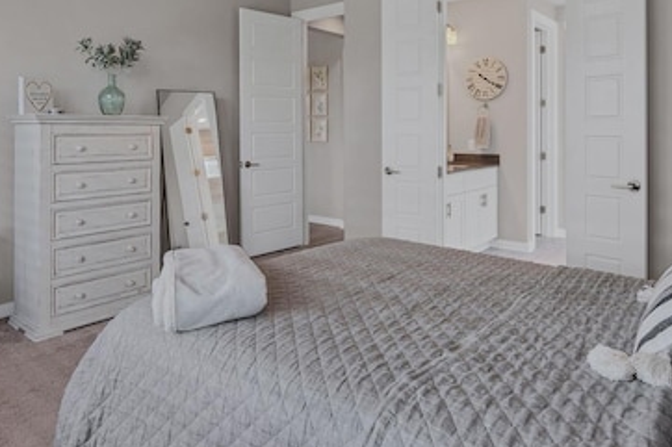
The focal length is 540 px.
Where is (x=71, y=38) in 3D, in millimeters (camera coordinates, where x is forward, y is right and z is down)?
(3661, -1904, -1334)

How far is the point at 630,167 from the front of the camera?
10.3ft

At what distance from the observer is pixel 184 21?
440 cm

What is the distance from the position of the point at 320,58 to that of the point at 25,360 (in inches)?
209

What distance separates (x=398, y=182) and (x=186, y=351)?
2.96 m

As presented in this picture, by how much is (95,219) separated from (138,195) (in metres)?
0.34

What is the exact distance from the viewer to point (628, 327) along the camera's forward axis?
1.57 meters

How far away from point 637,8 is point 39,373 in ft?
12.4

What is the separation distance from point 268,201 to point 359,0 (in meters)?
2.03

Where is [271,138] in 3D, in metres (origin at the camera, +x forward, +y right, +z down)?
(5.10, -0.62, -0.83)

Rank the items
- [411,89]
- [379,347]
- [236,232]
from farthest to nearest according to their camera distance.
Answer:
[236,232] → [411,89] → [379,347]

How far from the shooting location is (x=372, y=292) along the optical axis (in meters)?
1.90

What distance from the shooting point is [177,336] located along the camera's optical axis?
1.50 metres

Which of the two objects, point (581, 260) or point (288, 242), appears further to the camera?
point (288, 242)

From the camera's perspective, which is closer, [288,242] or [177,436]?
[177,436]

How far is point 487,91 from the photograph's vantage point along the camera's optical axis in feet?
19.1

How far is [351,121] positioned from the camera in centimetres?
453

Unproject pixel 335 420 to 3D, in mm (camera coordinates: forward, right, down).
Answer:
(1140, -5, 386)

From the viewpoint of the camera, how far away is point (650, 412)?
108 centimetres

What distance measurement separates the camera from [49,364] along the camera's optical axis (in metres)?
2.91

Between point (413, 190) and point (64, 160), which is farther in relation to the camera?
point (413, 190)

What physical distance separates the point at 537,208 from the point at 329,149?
2.71 m

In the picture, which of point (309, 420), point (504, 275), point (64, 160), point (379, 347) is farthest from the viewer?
point (64, 160)
